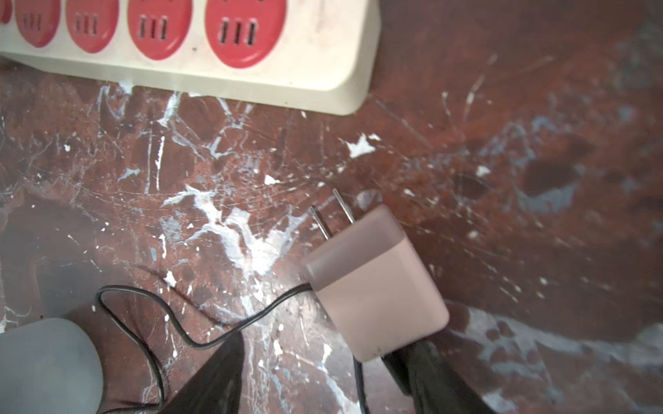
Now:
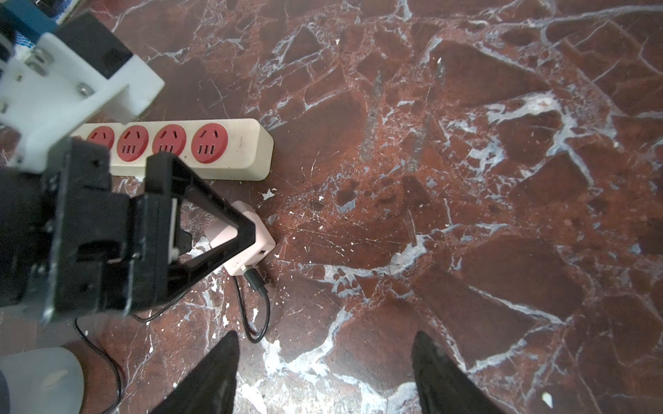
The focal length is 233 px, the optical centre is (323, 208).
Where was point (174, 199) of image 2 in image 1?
moved
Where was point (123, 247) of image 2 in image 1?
moved
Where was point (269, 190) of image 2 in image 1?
[364, 139]
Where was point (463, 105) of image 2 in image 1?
out of view
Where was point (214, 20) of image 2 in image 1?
out of view
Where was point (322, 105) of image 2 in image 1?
out of view
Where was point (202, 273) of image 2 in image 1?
moved
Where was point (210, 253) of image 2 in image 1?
moved
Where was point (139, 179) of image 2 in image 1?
[126, 89]
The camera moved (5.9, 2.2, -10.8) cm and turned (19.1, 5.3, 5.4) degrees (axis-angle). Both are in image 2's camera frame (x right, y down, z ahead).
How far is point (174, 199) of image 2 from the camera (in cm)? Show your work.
In image 1: it moved, so can't triangulate
Depth by eye ≈ 10.9 cm
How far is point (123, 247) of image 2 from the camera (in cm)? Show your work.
In image 1: it moved, so can't triangulate
Depth by eye ≈ 9.9 cm
